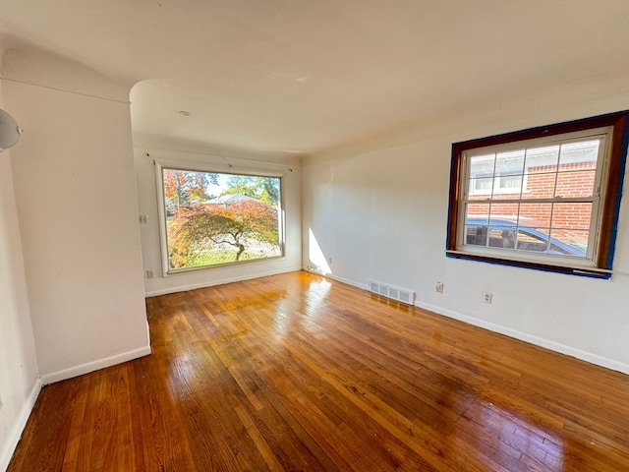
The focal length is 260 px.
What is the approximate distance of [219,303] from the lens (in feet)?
11.5

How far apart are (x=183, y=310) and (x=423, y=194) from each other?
3391mm

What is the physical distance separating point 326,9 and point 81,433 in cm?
272

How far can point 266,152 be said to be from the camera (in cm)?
459

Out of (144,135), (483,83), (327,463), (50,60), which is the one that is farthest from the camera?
(144,135)

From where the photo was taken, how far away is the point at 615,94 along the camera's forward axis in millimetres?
1979

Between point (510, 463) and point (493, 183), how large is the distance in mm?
2415

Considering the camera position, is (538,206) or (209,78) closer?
(209,78)

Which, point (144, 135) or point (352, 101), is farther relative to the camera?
point (144, 135)

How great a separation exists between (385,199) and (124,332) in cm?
331

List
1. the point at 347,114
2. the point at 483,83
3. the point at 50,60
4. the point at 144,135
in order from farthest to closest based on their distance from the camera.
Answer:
1. the point at 144,135
2. the point at 347,114
3. the point at 483,83
4. the point at 50,60

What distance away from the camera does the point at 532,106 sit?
235 centimetres

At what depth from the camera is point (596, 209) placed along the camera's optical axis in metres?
2.14

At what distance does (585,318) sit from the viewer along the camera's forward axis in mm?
2189

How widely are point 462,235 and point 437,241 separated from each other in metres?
0.27

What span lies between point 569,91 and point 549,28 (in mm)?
1071

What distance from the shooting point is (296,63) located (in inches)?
70.9

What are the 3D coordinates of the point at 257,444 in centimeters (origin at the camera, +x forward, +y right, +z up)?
(141, -31, -116)

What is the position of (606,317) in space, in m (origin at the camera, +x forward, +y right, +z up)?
(2.10, 2.41, -0.67)

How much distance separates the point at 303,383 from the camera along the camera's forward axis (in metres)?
1.91

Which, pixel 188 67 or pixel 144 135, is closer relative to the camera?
pixel 188 67

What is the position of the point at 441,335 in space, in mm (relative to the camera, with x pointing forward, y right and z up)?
(2602, 1298, -1018)

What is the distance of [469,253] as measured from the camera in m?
2.90
